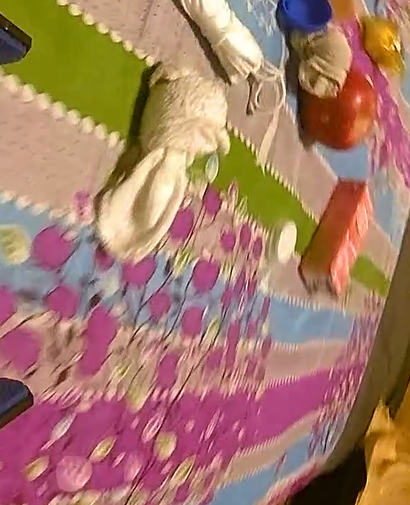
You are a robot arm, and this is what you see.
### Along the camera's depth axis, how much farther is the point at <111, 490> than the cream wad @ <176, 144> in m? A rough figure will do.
Approximately 0.06 metres.

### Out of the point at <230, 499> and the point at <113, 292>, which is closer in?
the point at <113, 292>

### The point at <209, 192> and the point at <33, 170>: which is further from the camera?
That's the point at <209, 192>.

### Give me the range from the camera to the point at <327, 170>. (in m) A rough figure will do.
Estimated at 0.46 metres.

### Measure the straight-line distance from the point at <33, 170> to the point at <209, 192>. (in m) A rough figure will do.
My estimate is 0.13 metres.

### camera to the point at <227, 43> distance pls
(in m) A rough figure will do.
I'd estimate 0.24 metres.

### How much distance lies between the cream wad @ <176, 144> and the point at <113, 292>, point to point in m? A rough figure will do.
I get 0.09 metres.

